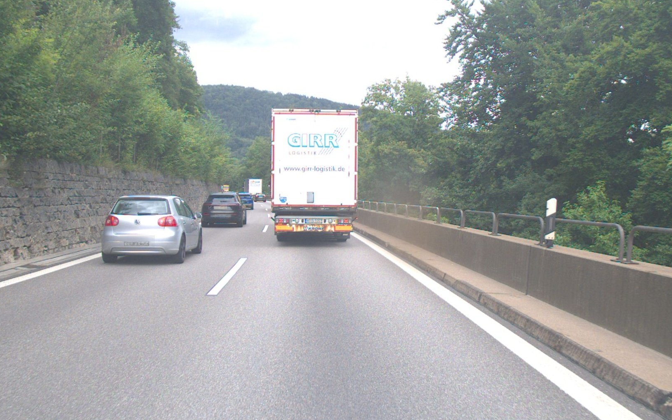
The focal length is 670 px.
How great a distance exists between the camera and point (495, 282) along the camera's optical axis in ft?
36.6

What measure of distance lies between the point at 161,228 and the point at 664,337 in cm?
978

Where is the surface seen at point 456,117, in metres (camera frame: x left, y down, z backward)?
(-7.17, -5.24, -39.96)

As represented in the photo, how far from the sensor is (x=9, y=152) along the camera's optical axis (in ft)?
47.2

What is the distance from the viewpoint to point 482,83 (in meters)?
37.0

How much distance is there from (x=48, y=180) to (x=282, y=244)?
7.30 metres

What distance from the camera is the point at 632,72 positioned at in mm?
23539

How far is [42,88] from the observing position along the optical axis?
15179mm

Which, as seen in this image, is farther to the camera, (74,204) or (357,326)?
(74,204)

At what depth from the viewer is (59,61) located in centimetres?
1909

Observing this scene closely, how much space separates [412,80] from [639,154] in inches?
1427

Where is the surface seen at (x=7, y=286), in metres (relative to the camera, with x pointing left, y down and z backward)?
(5.34, 1.19, -10.84)

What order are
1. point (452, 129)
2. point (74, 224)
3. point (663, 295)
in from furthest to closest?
1. point (452, 129)
2. point (74, 224)
3. point (663, 295)

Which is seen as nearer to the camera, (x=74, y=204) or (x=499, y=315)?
(x=499, y=315)

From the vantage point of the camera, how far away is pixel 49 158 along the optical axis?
57.5 feet

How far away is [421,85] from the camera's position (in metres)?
56.5

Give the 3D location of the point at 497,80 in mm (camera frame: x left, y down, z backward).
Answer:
(-8524, -6533, -35261)

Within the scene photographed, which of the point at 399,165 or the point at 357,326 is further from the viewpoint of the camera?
the point at 399,165

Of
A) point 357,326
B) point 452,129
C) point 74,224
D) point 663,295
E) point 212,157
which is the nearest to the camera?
point 663,295

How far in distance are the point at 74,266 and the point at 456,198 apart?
80.4 feet

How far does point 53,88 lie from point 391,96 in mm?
44505

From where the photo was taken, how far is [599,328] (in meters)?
7.23

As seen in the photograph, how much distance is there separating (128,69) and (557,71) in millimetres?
17867
